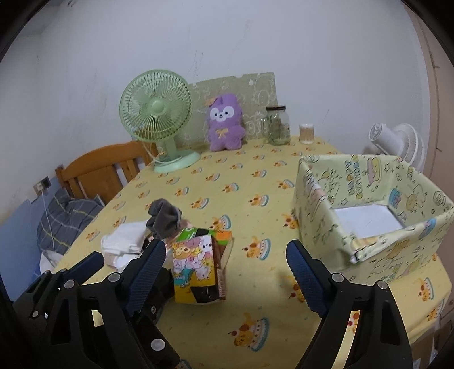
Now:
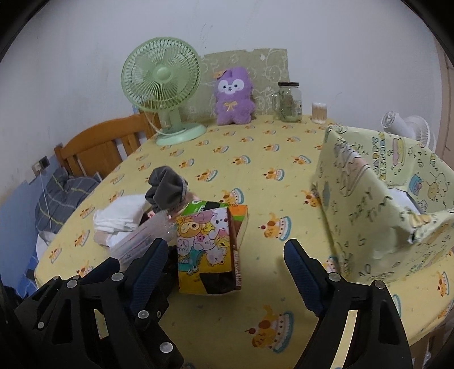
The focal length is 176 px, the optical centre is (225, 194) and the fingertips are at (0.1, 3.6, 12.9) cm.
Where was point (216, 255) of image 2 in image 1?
[203, 272]
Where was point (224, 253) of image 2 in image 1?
[209, 271]
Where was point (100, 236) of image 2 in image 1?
[107, 257]
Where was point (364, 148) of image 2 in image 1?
[337, 172]
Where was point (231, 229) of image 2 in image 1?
[215, 252]
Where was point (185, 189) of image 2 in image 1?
[179, 218]
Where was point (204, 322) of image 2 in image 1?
[195, 326]
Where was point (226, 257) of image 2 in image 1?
[211, 274]
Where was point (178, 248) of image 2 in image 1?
[174, 267]
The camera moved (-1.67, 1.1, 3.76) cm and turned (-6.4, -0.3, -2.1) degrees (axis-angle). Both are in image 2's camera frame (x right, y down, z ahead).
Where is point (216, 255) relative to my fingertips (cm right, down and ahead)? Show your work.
Match in image 1: (203, 272)
Lens distortion: too large to triangulate
Estimated depth: about 13.3 cm
Right of the camera: about -0.7 cm
Down from the camera: about 4.8 cm
From the fingertips = (right, down, depth) - fingertips = (-0.7, 4.8, 13.3) - (0.1, 3.6, 12.9) = (-0.8, 1.2, 0.4) cm
If I closed now, would that point be between the fingertips? maybe
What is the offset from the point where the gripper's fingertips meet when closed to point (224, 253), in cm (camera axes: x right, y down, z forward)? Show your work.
Match in image 1: (209, 271)
Lens distortion: too large to triangulate
Estimated depth: about 13.2 cm
Right of the camera: about 0.0 cm
Down from the camera: about 4.6 cm
From the fingertips = (right, down, depth) - fingertips = (0.0, 4.6, 13.2) - (0.1, 3.6, 12.9) = (-0.1, 1.0, 0.3) cm
If I closed now, would that point be between the fingertips? maybe
